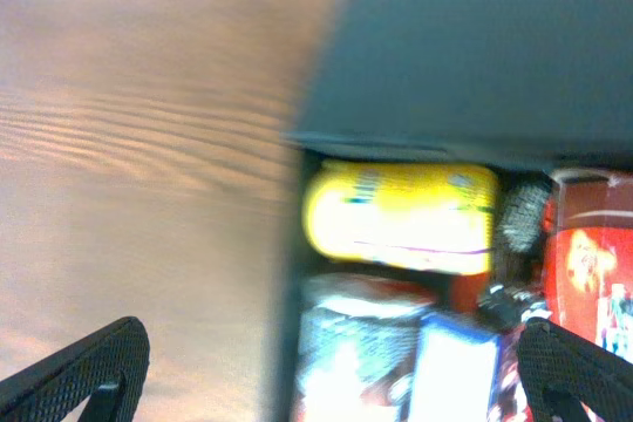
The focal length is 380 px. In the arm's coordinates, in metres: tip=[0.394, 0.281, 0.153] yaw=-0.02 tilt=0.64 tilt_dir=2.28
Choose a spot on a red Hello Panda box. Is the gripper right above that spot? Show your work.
Red Hello Panda box: at (628, 253)
Spot straight below the gripper: (432, 282)
Gap right in the image ≈ 0.077 m
Gap up in the image ≈ 0.022 m
Image right, in the arm's axes = (cos(yaw), sin(yaw)) = (cos(-0.02), sin(-0.02)) = (1.000, -0.020)
Image up, in the arm's axes = (-sin(yaw), cos(yaw)) = (0.020, 1.000)
Move = gap right * image right + gap up * image up = 0.077 * (1.000, -0.020) + 0.022 * (0.020, 1.000) = (0.077, 0.020) m
Goal = tip + move = (0.394, 0.281) + (0.077, 0.020) = (0.471, 0.301) m
Length of the move = sqrt(0.077^2 + 0.020^2) = 0.080 m
Lined up (within 0.02 m)? 0.080 >= 0.02, so no
